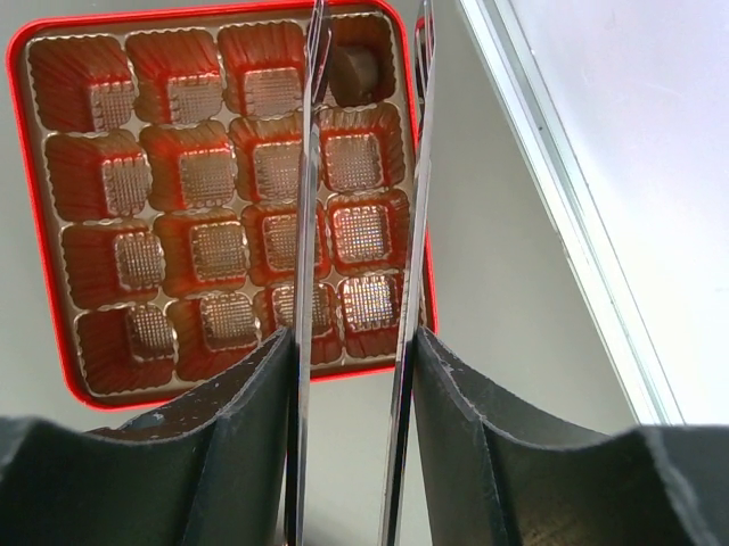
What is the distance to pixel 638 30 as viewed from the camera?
225 millimetres

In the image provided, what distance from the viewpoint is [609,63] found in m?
0.25

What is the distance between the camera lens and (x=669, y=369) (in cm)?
31.3

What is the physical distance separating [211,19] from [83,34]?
0.06 m

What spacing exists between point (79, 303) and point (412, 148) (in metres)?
0.18

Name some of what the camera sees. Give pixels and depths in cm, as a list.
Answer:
- brown chocolate [355,69]: 23.1 cm
- box [114,171]: 25.3 cm

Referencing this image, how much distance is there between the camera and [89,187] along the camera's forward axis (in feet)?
0.78

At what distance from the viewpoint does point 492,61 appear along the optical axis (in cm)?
28.3

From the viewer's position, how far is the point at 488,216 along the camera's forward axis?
0.29 meters

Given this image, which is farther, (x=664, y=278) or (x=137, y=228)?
(x=664, y=278)

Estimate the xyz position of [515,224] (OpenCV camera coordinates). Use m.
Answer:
(0.098, -0.034, 0.288)

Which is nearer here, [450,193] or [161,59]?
[161,59]

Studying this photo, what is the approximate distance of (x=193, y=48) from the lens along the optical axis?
224 mm

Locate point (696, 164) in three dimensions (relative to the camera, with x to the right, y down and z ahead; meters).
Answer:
(0.171, -0.058, 0.227)

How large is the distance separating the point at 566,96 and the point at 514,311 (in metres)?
0.15

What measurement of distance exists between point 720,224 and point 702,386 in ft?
0.41

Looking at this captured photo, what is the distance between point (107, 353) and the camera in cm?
23.5

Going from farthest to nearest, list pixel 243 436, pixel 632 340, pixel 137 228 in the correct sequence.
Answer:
pixel 632 340 > pixel 137 228 > pixel 243 436
